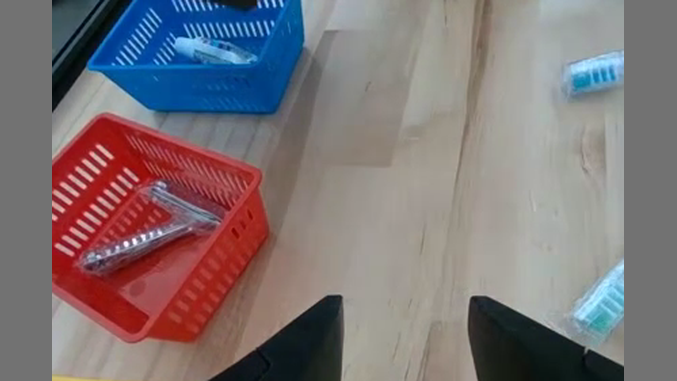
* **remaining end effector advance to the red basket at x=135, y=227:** 0.210 m
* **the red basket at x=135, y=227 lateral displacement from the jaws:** 0.183 m left
